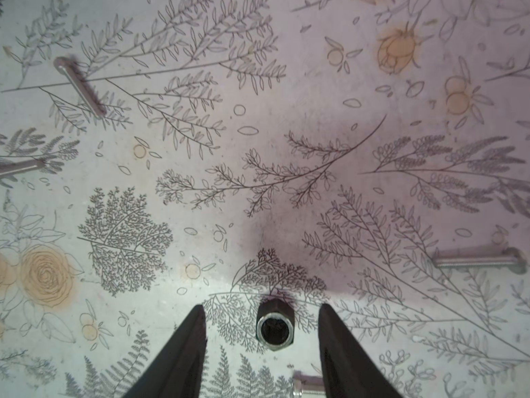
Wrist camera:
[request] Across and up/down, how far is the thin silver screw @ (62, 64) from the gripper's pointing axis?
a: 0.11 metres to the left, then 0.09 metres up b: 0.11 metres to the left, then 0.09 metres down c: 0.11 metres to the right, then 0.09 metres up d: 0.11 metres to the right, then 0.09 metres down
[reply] a
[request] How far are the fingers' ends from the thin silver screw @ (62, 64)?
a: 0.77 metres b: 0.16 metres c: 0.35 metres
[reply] b
